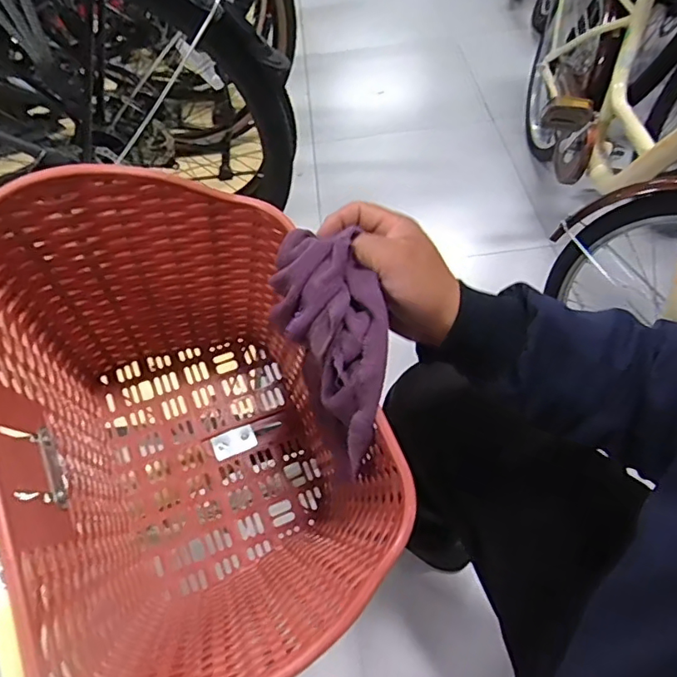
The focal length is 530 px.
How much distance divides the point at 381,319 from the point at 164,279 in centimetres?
23.2

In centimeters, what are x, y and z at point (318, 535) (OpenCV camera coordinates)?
(-1.9, 18.6, 50.6)

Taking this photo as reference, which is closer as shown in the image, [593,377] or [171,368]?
[593,377]

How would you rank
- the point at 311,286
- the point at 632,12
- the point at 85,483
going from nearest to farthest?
the point at 311,286 → the point at 85,483 → the point at 632,12

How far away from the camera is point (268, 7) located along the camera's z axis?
1.361 meters

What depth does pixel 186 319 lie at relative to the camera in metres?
0.570

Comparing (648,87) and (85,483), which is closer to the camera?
(85,483)

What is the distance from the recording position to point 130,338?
563mm

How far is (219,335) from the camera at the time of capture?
23.90 inches

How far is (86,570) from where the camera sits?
15.31 inches

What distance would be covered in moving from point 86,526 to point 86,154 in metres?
0.667

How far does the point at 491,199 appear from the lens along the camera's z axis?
1.489 m

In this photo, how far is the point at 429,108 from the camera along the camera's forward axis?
175.6cm

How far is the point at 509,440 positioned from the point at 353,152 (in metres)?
1.367

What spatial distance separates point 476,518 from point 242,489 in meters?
0.252

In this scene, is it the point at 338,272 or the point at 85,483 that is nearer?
the point at 338,272

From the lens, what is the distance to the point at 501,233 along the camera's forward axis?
4.636 ft

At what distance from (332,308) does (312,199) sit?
1.297m

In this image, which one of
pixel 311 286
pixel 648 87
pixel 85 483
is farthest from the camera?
pixel 648 87

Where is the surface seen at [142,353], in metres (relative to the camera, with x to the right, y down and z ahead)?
(-0.216, 0.017, 0.590)

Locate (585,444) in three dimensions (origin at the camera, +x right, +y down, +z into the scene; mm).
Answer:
(211, 90, 455)

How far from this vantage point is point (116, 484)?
1.758 ft

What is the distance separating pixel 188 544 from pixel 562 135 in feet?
3.677
